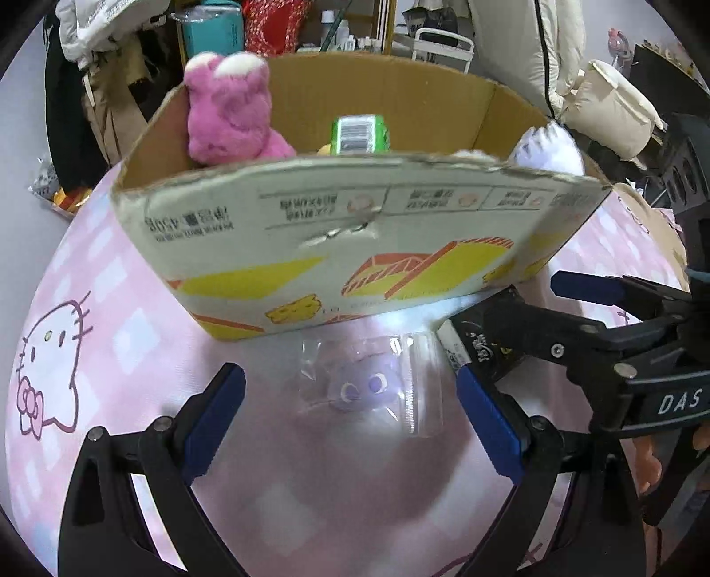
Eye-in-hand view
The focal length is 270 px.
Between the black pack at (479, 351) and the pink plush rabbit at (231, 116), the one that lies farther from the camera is the black pack.
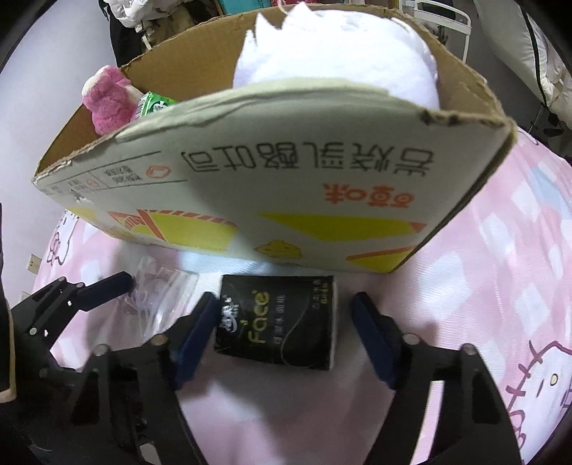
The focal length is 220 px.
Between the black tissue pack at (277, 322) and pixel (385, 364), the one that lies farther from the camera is the black tissue pack at (277, 322).
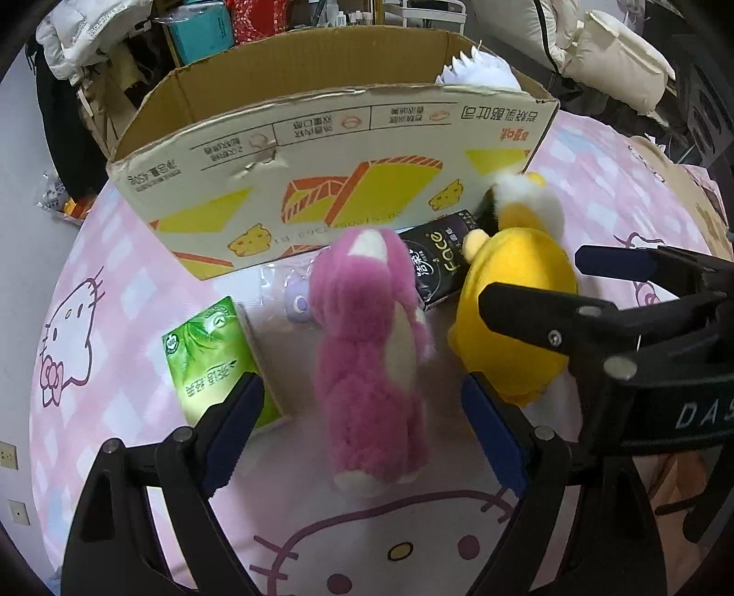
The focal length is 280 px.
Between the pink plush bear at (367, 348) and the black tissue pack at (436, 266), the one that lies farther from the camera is the black tissue pack.
